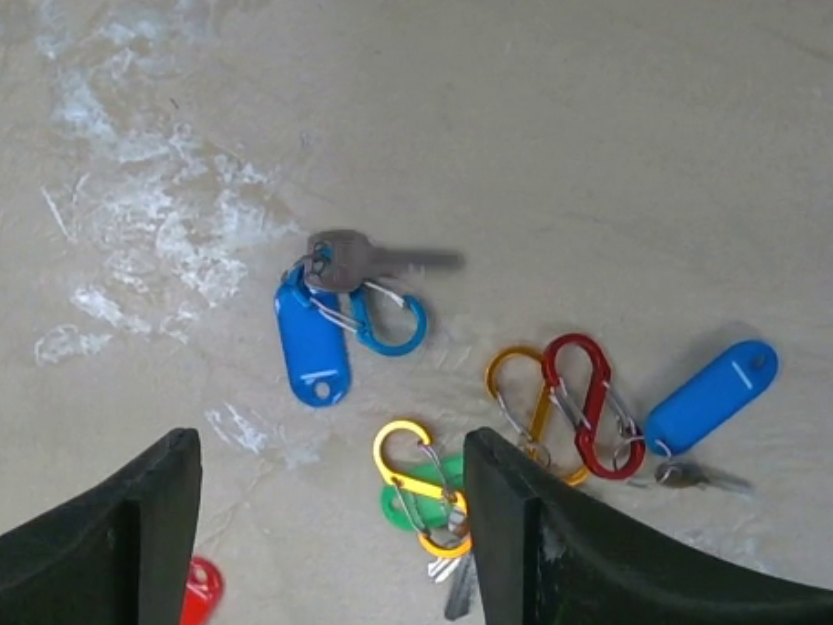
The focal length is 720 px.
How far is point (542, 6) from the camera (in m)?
0.233
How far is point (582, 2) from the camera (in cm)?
23.0
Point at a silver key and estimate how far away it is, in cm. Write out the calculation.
Pixel: (361, 257)
Edge pixels: (303, 262), (465, 262)
Size in the image = 465 - 303 = 162 px
Actual size: about 5.6 cm
Depth = focal length * actual size / size in the image = 720 * 5.6 / 162 = 24.9 cm
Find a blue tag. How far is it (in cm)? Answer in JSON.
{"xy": [312, 336], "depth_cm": 25.6}
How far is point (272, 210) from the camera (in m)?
0.256
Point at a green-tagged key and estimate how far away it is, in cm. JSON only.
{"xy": [420, 503], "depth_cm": 25.5}
